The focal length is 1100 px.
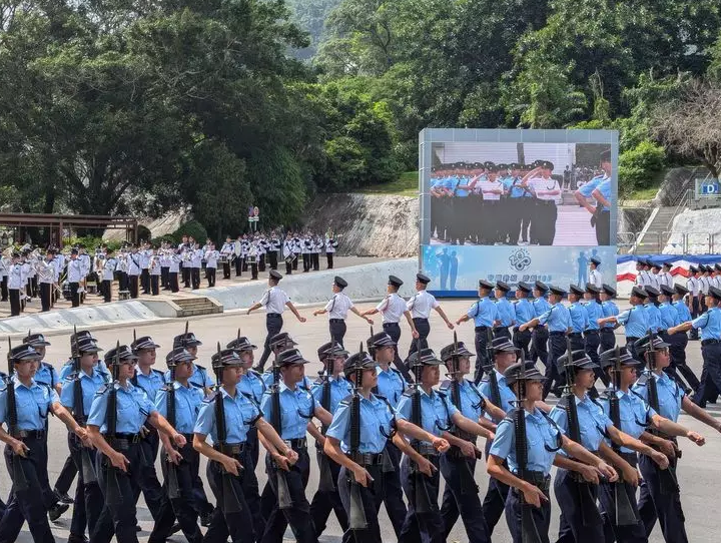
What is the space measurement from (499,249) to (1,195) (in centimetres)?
2414

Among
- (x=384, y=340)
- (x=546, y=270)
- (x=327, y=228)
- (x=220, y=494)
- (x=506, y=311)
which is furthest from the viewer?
(x=327, y=228)

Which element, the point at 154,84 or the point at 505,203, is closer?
the point at 505,203

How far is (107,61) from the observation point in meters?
43.9

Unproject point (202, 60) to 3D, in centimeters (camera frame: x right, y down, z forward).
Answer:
(-660, -881, 4614)

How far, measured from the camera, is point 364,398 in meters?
7.96

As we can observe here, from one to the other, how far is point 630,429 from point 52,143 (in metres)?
39.4

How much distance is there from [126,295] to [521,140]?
13319 millimetres

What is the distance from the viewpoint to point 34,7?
4915 cm

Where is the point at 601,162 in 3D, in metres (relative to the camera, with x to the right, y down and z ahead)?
(7.63, -3.44, 34.97)

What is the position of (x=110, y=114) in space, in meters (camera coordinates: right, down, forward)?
(-9.99, -6.26, 44.09)

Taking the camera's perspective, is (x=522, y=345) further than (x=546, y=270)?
No

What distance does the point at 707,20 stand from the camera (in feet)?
190

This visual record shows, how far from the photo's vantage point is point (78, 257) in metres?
31.8

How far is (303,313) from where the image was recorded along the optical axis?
110 feet

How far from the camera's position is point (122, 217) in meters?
46.3

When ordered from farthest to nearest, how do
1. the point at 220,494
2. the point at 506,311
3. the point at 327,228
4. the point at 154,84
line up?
the point at 327,228 > the point at 154,84 > the point at 506,311 > the point at 220,494

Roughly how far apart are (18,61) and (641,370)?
39.6m

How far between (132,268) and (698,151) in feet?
99.5

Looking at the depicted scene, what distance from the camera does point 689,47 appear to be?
59.7 metres

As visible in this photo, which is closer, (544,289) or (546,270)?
(544,289)

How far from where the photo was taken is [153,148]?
4524 cm

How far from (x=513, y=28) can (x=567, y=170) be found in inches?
1198
